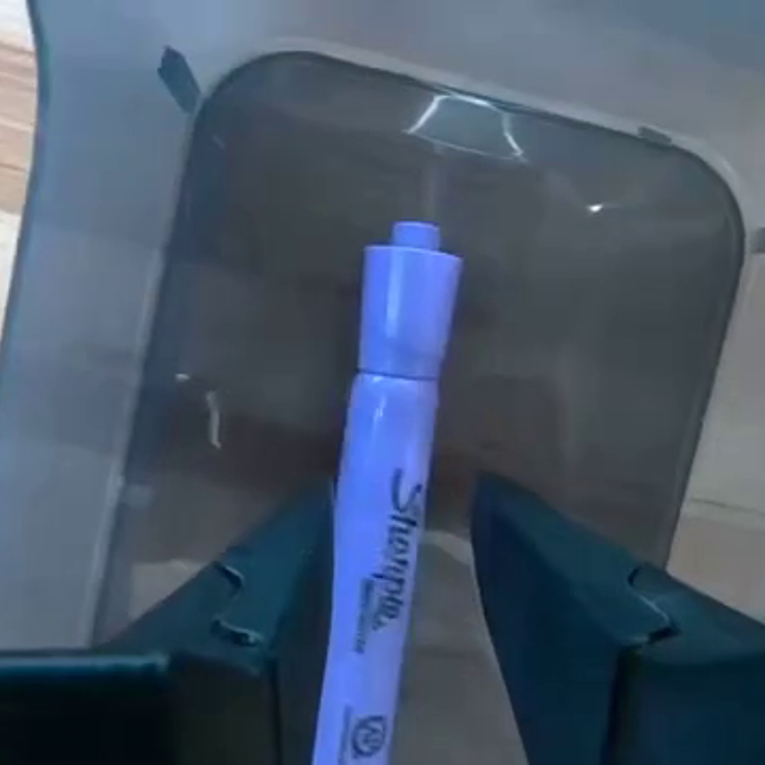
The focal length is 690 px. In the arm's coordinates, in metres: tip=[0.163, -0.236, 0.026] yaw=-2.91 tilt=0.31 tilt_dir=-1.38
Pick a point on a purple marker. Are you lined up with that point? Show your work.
Purple marker: at (409, 268)
Spot straight below the gripper: (406, 489)
Gap right in the image ≈ 0.000 m
Gap up in the image ≈ 0.038 m
Image right, in the arm's axes = (cos(yaw), sin(yaw)) = (cos(-2.91), sin(-2.91)) = (-0.973, -0.230)
Image up, in the arm's axes = (-sin(yaw), cos(yaw)) = (0.230, -0.973)
Move = gap right * image right + gap up * image up = 0.000 * (-0.973, -0.230) + 0.038 * (0.230, -0.973) = (0.009, -0.037) m
Goal = tip + move = (0.163, -0.236) + (0.009, -0.037) = (0.172, -0.273) m
Length of the move = sqrt(0.009^2 + (-0.037)^2) = 0.038 m
Lined up (within 0.02 m)? 0.038 >= 0.02, so no
